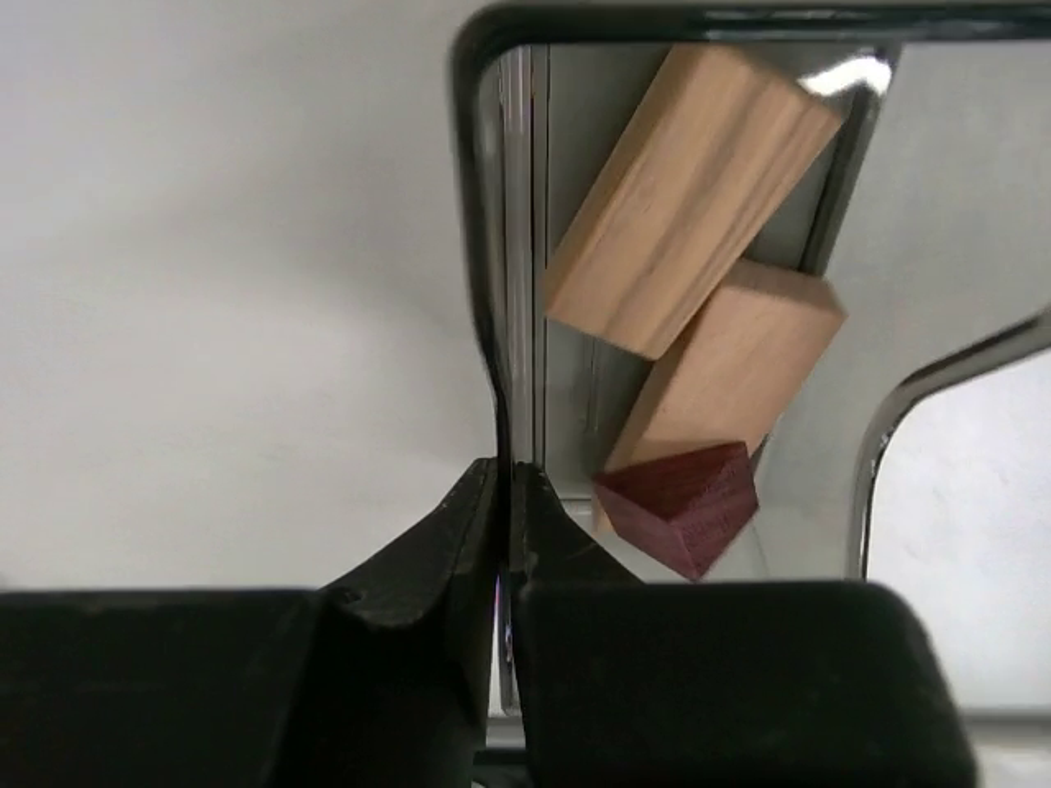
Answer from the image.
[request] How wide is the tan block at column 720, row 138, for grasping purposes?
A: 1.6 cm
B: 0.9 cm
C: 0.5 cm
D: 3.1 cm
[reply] D
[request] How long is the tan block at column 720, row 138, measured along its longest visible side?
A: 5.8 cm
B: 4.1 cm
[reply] A
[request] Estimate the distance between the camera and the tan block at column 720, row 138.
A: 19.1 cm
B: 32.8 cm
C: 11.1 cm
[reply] C
